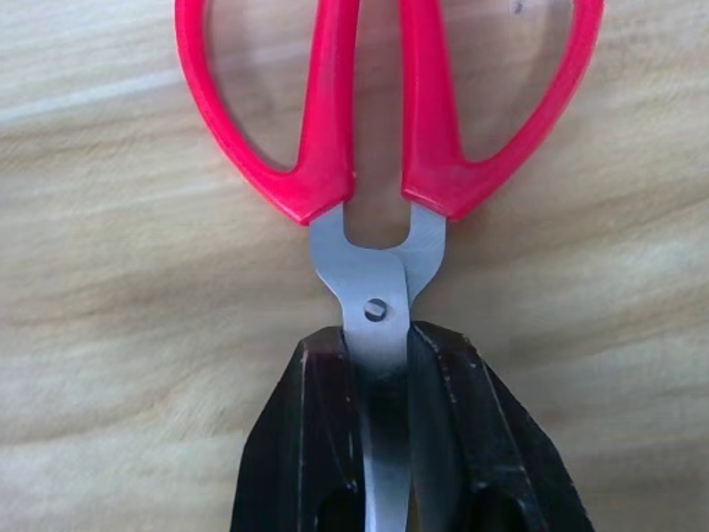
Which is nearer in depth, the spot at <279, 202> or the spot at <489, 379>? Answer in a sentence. In the depth comparison of the spot at <279, 202> and the spot at <489, 379>, the closer one is the spot at <489, 379>.
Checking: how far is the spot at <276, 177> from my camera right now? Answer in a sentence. Along the camera's viewing axis, the spot at <276, 177> is 11.1 centimeters out.
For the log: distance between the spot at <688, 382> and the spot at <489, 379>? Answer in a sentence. The real-world distance between the spot at <688, 382> and the spot at <489, 379> is approximately 5.0 centimeters.
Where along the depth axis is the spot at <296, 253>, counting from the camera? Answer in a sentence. The estimated depth of the spot at <296, 253> from the camera is 11.3 centimeters.
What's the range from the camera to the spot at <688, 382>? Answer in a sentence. Relative to the camera, the spot at <688, 382> sits at a depth of 10.3 centimeters.
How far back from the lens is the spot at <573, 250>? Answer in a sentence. The distance between the lens and the spot at <573, 250> is 11.1 centimeters.
